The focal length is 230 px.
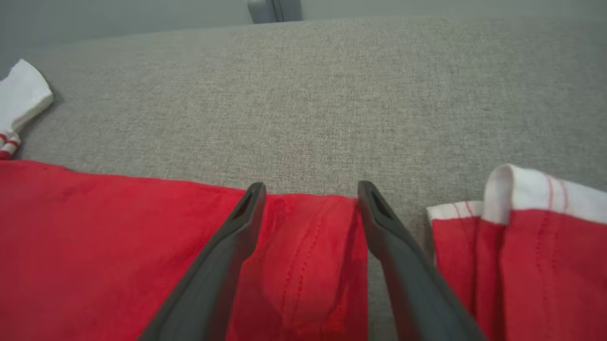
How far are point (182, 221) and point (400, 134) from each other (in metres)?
0.13

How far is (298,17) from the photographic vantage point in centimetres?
40.0

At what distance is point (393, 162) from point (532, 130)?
0.08 m

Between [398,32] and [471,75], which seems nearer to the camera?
[471,75]

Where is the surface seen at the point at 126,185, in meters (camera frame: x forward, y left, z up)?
(0.133, 0.104, -0.010)

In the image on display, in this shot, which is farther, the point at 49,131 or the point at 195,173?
the point at 49,131

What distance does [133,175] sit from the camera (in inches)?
5.44

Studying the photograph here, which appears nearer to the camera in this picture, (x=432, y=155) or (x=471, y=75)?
(x=432, y=155)

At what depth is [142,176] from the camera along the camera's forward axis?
0.450 feet

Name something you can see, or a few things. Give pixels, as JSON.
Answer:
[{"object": "hem", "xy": [303, 237]}]

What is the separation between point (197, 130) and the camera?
14.8 cm

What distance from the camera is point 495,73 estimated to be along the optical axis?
14.7 cm

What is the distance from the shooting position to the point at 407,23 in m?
0.18

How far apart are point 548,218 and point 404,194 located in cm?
5.4

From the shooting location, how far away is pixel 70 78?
0.637 ft

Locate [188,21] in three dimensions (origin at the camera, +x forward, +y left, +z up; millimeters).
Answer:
(451, 232, 293)

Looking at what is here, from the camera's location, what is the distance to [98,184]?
0.14 metres

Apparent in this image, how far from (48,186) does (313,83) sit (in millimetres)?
179
